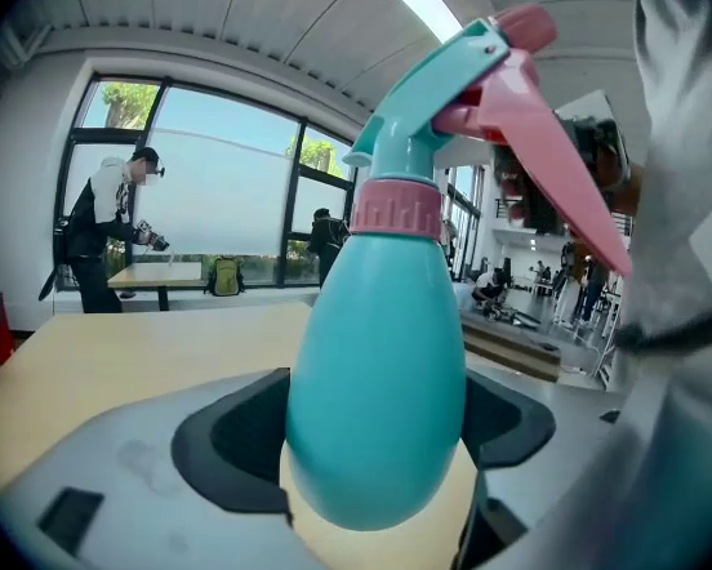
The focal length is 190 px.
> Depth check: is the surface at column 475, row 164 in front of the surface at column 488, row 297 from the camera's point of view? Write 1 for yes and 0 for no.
1
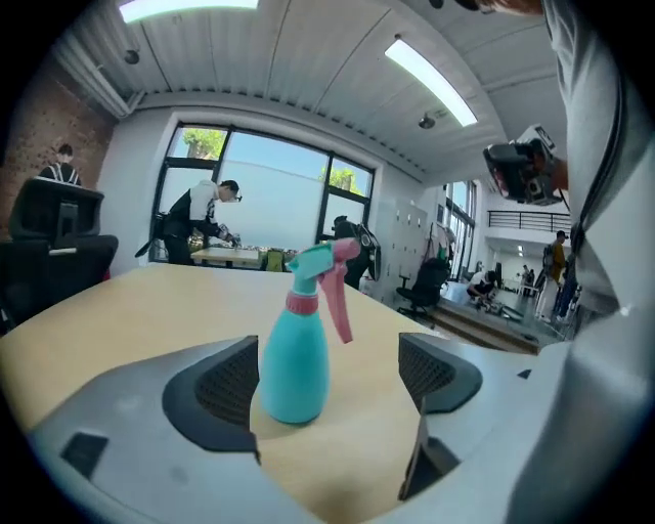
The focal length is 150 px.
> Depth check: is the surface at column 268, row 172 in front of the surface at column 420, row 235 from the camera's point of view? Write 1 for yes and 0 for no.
1
